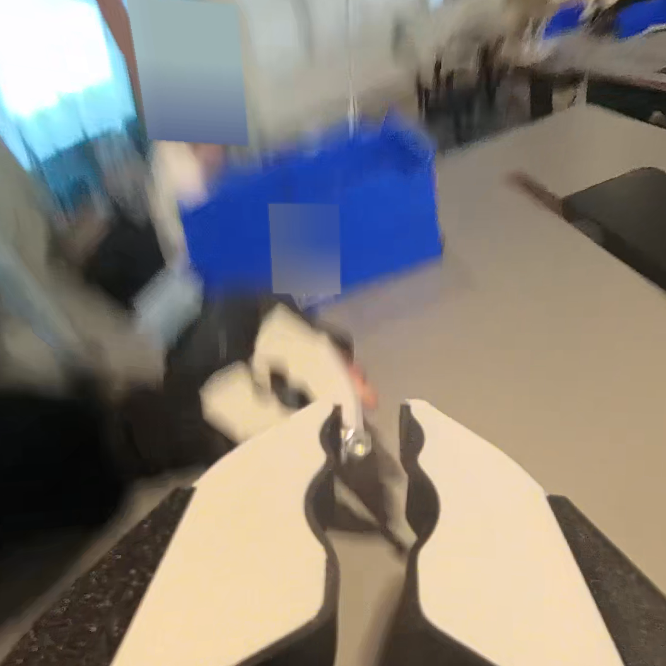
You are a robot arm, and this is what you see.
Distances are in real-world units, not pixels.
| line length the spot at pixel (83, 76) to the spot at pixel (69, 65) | 10cm |
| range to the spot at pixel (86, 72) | 446cm |
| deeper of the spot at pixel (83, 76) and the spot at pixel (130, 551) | the spot at pixel (83, 76) |
